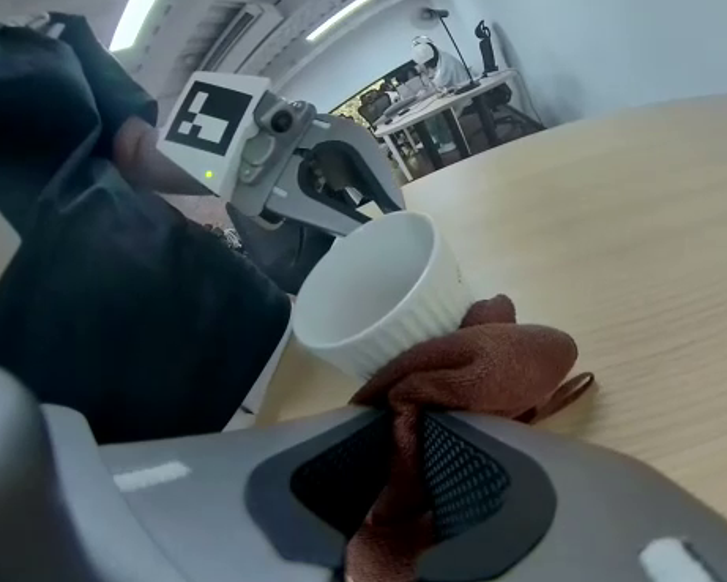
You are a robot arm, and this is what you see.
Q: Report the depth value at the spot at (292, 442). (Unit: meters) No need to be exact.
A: 0.07 meters
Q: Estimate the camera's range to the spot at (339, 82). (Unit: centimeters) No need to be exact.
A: 317 centimeters
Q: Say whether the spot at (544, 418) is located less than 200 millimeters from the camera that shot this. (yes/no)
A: Yes
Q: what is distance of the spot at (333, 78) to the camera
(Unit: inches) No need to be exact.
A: 124 inches
